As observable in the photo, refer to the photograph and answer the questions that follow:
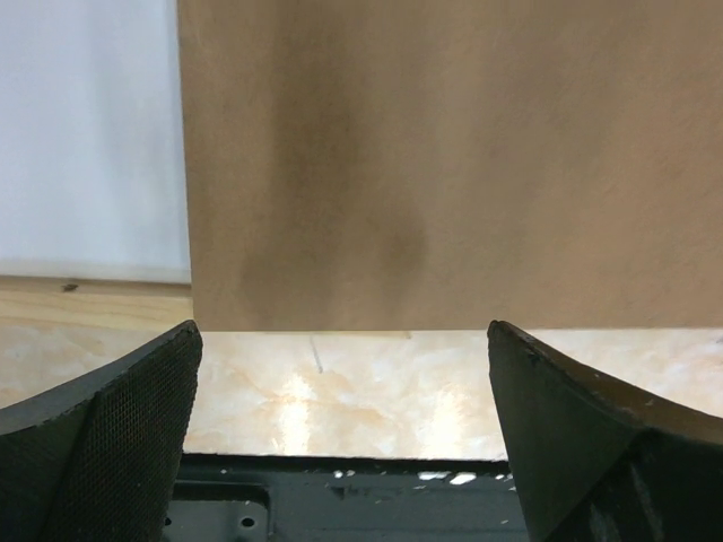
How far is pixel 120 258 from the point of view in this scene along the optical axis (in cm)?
18.6

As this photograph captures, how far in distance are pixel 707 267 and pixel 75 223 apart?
253 mm

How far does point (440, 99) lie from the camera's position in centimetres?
16.6

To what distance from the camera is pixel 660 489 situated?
71mm

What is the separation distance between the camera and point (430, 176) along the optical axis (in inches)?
6.96

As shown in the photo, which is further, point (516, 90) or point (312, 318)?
point (312, 318)

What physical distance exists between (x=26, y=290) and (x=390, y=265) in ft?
0.462

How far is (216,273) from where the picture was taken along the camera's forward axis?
0.593 ft

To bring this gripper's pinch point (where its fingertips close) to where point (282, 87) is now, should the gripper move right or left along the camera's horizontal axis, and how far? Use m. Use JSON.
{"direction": "left", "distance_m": 0.020}

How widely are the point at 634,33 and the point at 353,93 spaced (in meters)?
0.096

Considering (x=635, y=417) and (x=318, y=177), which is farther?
(x=318, y=177)

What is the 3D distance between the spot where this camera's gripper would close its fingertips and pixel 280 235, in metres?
0.049

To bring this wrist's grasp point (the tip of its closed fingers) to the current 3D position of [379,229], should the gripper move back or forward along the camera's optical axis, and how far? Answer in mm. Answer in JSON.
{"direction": "forward", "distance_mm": 34}

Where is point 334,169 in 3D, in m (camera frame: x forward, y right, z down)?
(0.171, -0.009, -0.035)

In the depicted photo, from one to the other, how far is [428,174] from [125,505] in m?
0.135

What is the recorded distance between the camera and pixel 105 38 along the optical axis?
15.5 centimetres

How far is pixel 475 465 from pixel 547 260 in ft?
0.387

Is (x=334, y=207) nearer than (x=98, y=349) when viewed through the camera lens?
Yes

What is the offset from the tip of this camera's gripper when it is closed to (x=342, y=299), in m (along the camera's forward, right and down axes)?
(0.042, -0.002, -0.008)

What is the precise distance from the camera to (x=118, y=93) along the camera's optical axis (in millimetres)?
162

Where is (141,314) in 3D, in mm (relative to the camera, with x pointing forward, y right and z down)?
(192, -88, 17)

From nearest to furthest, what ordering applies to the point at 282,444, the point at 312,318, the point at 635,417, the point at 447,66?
the point at 635,417 → the point at 447,66 → the point at 312,318 → the point at 282,444

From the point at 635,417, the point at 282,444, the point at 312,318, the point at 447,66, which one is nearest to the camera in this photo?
the point at 635,417

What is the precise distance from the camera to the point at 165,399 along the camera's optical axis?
11.5cm

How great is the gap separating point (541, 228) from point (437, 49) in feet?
0.257

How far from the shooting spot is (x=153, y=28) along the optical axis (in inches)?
6.11

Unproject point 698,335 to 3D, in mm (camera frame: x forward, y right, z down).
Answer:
(228, 155, 30)
